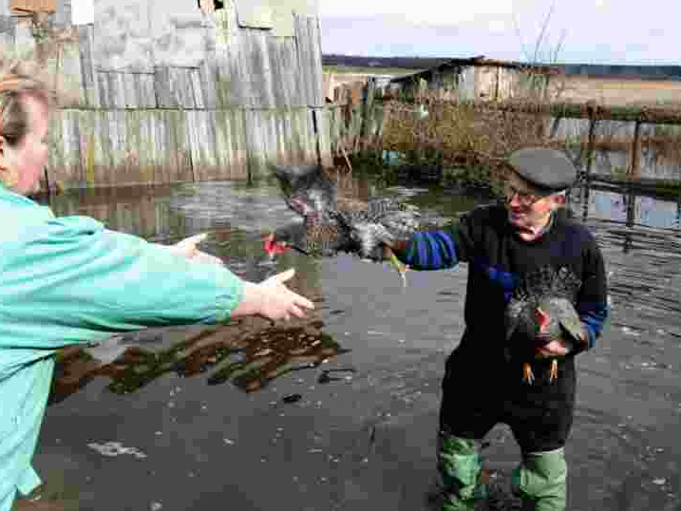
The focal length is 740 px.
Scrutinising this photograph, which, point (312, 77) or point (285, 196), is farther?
point (312, 77)

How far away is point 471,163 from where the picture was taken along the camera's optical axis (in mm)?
16637

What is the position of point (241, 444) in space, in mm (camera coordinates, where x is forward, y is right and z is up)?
(5190, -684, -1306)

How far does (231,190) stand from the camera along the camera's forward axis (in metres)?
17.3

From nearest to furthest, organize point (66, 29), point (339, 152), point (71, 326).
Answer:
point (71, 326) < point (66, 29) < point (339, 152)

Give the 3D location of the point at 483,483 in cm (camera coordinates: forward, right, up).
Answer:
(464, 89, -142)

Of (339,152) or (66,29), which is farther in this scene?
(339,152)

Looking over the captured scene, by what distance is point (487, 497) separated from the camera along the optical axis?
14.9ft

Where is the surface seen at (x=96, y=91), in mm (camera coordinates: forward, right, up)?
(16944, -5559, 3735)

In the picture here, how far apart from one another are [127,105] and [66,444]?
43.9 ft

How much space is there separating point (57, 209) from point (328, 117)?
807 centimetres

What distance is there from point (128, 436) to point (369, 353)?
7.76 ft

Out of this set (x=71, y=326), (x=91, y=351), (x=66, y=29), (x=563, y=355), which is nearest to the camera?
(x=71, y=326)

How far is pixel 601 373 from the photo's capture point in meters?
6.42

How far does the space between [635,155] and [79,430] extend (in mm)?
11521

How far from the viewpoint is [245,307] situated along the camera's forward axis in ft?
6.86

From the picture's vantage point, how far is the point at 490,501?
4.50 meters

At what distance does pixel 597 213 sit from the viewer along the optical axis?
1356 cm

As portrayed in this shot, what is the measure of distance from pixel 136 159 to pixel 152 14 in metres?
3.35

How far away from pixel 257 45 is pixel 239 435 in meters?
14.6

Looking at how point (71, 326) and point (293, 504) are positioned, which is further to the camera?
point (293, 504)

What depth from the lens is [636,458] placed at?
5.07 metres

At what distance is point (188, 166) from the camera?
1823cm
